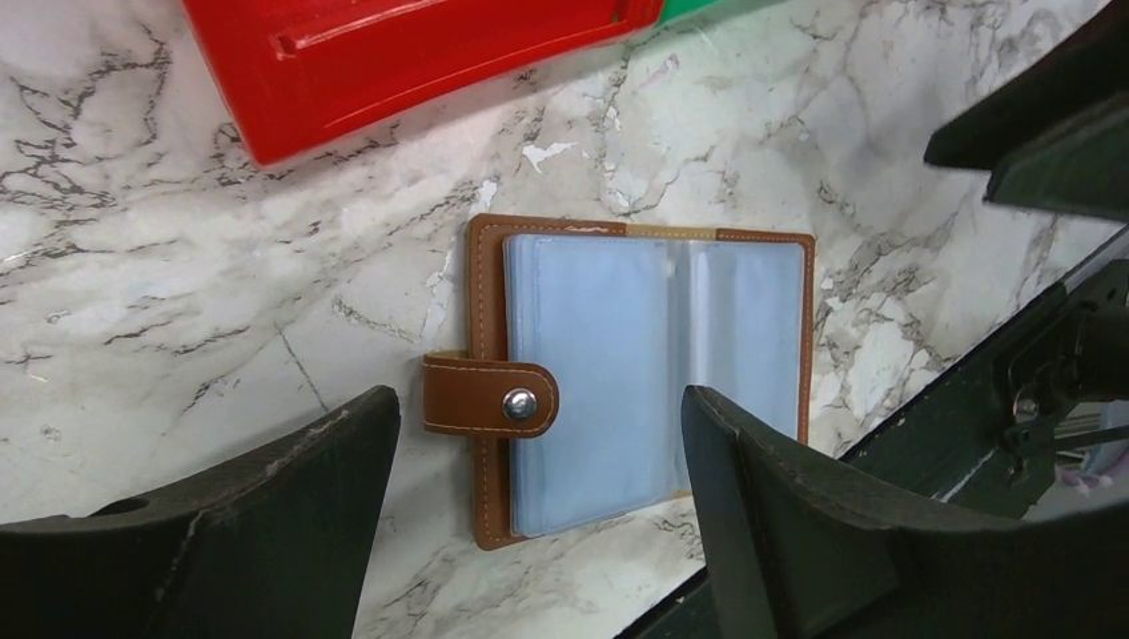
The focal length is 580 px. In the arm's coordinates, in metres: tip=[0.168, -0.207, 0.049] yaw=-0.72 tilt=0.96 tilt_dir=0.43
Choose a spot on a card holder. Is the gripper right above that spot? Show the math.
Card holder: pixel (711, 296)
Spot straight below the gripper: (518, 392)
Gap right in the image ≈ 0.086 m
Gap up in the image ≈ 0.028 m
Image right, in the arm's axes = (cos(yaw), sin(yaw)) = (cos(-0.72), sin(-0.72)) = (0.752, -0.659)
Image up, in the arm's axes = (-sin(yaw), cos(yaw)) = (0.659, 0.752)
Move = gap right × image right + gap up × image up = 0.086 × (0.752, -0.659) + 0.028 × (0.659, 0.752) = (0.083, -0.036) m
New position = tip + move = (0.168, -0.207) + (0.083, -0.036) = (0.251, -0.243) m
Distance to move = √(0.083² + (-0.036)²) = 0.090 m
Lined up (within 0.02 m)? 0.090 ≥ 0.02, so no
